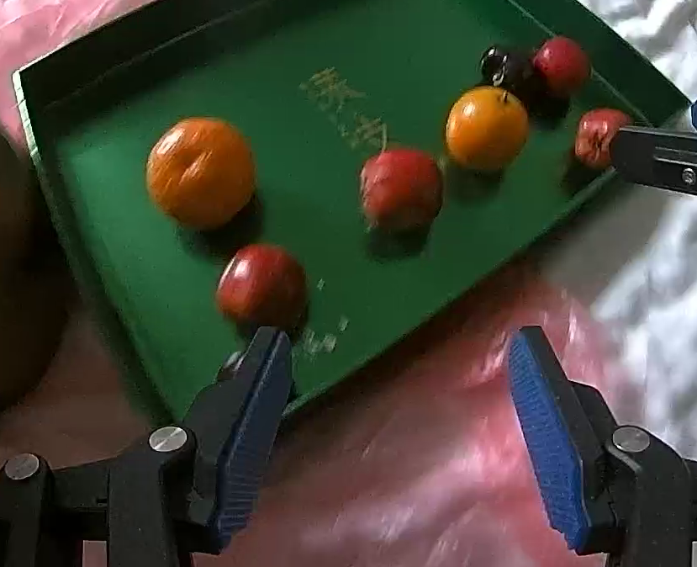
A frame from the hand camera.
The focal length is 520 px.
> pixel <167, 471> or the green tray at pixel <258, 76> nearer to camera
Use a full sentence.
Of pixel <167, 471> and the green tray at pixel <258, 76>, the one in front from the camera's view is pixel <167, 471>.
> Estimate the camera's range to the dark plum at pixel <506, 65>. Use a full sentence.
As far as I can tell, the dark plum at pixel <506, 65> is 24.0 centimetres from the camera.
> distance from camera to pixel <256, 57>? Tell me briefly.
Measured from the camera, pixel <256, 57> is 26.2 centimetres away.
